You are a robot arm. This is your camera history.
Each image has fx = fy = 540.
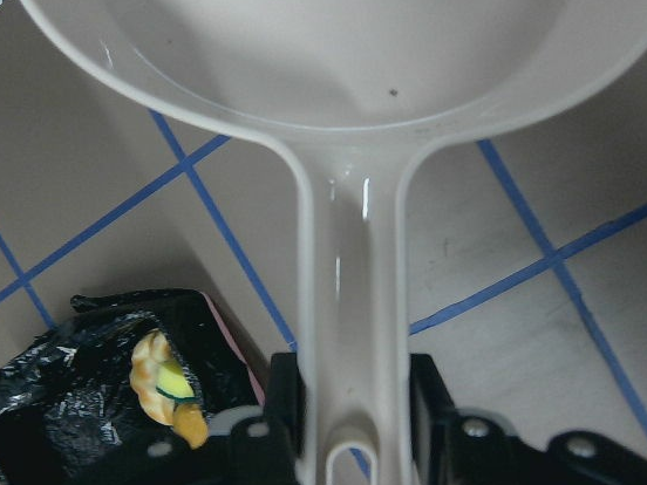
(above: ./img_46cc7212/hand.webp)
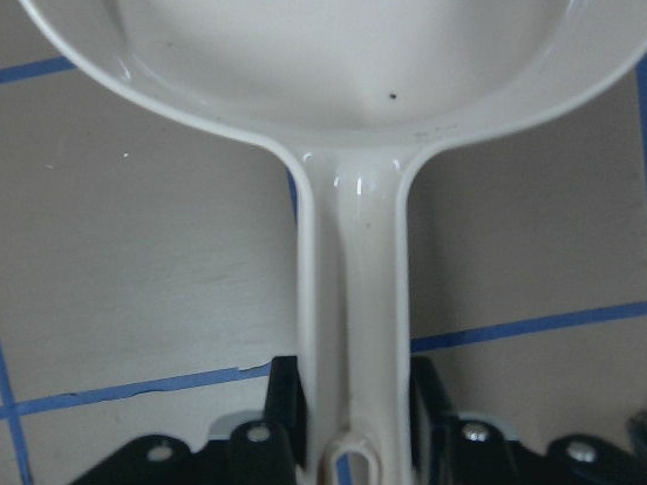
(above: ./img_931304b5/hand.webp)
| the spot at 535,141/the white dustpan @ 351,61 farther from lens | the spot at 535,141 |
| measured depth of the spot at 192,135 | 375 mm |
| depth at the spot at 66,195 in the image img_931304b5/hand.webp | 380 mm |
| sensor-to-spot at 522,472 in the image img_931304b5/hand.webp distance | 105 mm |
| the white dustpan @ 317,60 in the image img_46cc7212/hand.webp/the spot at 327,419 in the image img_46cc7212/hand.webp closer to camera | the spot at 327,419 in the image img_46cc7212/hand.webp |
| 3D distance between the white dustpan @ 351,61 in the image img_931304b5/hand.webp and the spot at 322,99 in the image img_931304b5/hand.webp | 20 mm |
